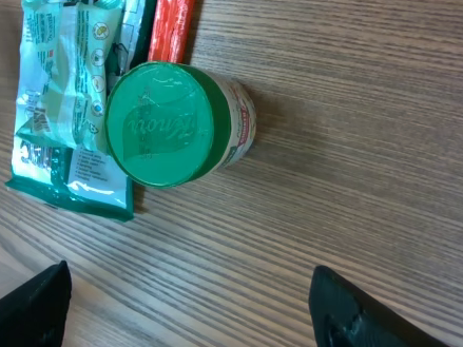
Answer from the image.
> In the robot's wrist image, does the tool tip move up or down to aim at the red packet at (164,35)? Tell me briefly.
Move the hand up.
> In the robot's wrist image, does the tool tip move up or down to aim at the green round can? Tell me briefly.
Move the hand up.
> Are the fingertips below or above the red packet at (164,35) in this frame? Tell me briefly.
The fingertips appear below the red packet at (164,35) in the frame.
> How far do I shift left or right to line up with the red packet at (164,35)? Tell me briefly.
It comes to 0.020 m to the left.
